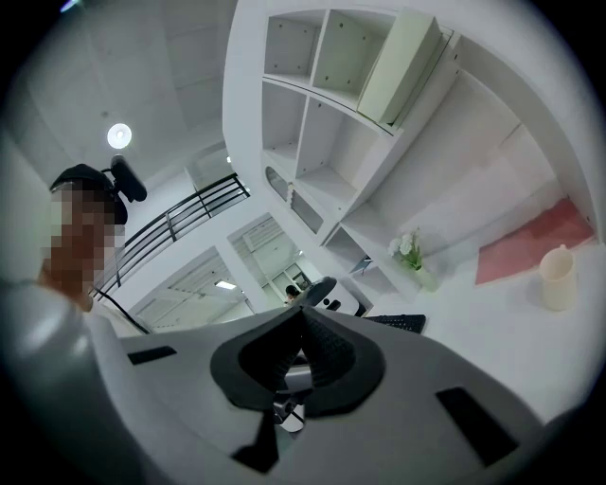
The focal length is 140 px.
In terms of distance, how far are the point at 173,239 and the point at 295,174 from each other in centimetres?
251.5

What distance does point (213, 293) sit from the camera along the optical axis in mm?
3411

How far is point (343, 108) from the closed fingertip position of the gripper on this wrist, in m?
0.477

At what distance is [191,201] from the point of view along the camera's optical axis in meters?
2.240

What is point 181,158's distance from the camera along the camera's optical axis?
2407 millimetres

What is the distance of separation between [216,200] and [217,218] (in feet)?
1.973

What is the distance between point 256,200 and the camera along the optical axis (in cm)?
221.5

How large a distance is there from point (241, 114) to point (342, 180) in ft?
4.488

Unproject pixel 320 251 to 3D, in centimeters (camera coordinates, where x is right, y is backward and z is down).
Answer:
(16.3, -151.9, 13.5)

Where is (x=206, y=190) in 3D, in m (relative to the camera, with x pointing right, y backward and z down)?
(-1.852, -2.337, -0.904)

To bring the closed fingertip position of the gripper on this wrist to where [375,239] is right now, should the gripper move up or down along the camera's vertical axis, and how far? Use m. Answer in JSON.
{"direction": "up", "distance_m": 0.051}

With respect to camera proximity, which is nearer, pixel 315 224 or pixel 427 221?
pixel 427 221

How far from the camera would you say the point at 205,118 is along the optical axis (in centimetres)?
255.5

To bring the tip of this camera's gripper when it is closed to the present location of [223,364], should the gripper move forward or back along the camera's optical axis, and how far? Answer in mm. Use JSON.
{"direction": "back", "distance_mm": 67}

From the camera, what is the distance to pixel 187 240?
1.784 metres

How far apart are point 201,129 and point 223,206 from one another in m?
2.381

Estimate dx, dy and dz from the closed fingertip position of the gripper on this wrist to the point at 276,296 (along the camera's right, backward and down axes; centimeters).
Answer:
(-114.4, -529.8, 220.6)

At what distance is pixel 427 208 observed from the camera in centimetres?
48.5

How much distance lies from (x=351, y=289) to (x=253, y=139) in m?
1.841

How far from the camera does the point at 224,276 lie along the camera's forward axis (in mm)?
3162

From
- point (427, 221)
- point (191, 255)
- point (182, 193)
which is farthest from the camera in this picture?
point (182, 193)

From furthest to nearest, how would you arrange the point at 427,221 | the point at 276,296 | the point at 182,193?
the point at 276,296
the point at 182,193
the point at 427,221

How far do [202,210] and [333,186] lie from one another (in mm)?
2544

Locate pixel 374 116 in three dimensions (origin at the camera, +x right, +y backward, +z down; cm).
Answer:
(13.5, -21.5, -24.0)

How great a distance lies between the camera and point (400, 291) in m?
0.546

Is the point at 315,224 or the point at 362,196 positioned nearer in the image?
the point at 362,196
